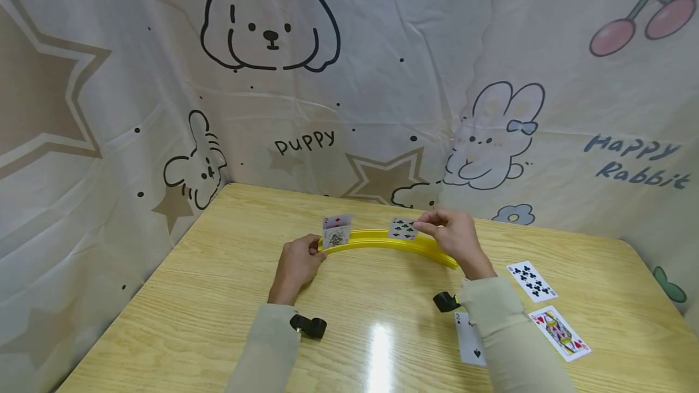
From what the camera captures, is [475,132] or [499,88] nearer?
[499,88]

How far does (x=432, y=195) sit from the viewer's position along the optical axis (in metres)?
0.63

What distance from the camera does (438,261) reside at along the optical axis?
555 millimetres

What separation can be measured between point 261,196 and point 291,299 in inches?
13.15

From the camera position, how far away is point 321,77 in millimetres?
477

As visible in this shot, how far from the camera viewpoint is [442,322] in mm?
471

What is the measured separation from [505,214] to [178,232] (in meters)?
0.74

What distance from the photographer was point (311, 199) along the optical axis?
68.1 centimetres

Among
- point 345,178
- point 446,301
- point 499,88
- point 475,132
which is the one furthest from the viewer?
point 345,178

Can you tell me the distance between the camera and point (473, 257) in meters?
0.40

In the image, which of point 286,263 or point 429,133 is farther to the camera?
point 429,133

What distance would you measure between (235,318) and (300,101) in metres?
0.45

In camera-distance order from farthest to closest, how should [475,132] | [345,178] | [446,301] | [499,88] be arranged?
[345,178], [475,132], [499,88], [446,301]

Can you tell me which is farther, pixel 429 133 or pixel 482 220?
pixel 482 220

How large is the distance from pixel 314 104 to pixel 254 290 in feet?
1.33

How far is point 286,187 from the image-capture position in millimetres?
696

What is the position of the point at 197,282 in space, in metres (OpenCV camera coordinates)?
(-0.283, 0.175, 0.500)

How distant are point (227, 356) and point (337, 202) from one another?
40.0 cm

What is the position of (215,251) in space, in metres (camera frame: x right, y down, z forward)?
(-0.276, 0.124, 0.553)

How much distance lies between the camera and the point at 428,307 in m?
0.49

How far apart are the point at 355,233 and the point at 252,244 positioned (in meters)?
0.22

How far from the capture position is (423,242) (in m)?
0.55

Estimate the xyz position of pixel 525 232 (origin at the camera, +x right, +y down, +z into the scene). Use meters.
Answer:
(0.413, 0.091, 0.632)
